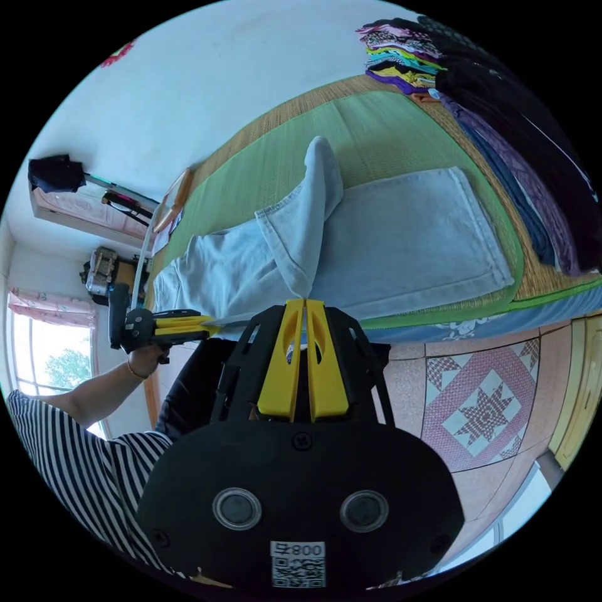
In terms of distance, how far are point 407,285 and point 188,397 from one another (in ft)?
2.311

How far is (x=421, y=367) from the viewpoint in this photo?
2.575 ft

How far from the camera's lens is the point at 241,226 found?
49.7 cm

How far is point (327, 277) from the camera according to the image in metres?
0.322

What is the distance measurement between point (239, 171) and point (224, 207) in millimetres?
192

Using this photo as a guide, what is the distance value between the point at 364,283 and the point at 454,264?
16.0 centimetres

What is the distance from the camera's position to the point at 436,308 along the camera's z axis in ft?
0.767

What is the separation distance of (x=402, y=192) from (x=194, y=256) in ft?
2.303

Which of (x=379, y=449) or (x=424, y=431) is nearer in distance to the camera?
(x=379, y=449)

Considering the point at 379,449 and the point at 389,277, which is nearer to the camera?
the point at 379,449

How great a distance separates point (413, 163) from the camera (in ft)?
0.876

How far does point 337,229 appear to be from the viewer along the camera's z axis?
32.2 centimetres

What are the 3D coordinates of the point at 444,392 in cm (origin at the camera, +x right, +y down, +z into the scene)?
(74.5, 45.7, 69.3)

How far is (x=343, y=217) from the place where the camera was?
1.050 ft

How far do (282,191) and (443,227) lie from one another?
418 mm

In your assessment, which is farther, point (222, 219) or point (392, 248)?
point (222, 219)

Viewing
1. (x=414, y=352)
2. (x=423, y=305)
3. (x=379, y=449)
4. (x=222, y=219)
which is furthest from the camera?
(x=414, y=352)

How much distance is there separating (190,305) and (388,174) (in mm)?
702

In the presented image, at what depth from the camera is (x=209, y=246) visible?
0.557 m

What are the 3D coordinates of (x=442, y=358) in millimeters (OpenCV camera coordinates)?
(726, 276, 739)

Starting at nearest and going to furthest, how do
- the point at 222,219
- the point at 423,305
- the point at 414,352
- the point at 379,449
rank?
the point at 379,449 → the point at 423,305 → the point at 222,219 → the point at 414,352

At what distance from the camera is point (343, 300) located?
0.302 meters

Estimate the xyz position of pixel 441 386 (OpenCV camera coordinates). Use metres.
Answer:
(0.727, 0.427, 0.710)
